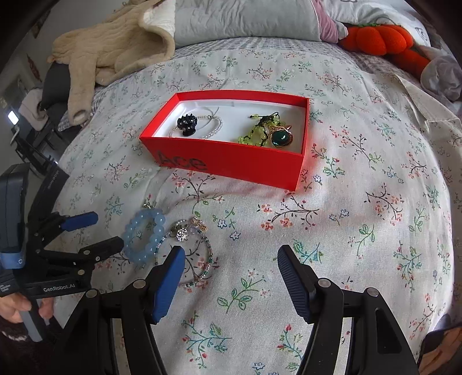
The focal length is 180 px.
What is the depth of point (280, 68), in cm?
29.6
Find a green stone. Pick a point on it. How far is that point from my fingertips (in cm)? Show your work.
Where the fingertips would meet: pixel (233, 252), depth ~ 12.9 cm
Green stone: pixel (281, 138), depth ~ 14.9 cm
Forward = object depth - fingertip depth = 14.9 - 12.9 = 2.0 cm
Right of the fingertips ~ 4.4 cm
Down from the fingertips ~ -9.5 cm
Distance = sqrt(forward**2 + right**2 + down**2) = sqrt(2.0**2 + 4.4**2 + (-9.5)**2) = 10.7 cm
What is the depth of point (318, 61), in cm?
27.0
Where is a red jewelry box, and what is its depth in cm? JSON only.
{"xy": [275, 167], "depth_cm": 15.2}
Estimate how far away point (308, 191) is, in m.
0.168
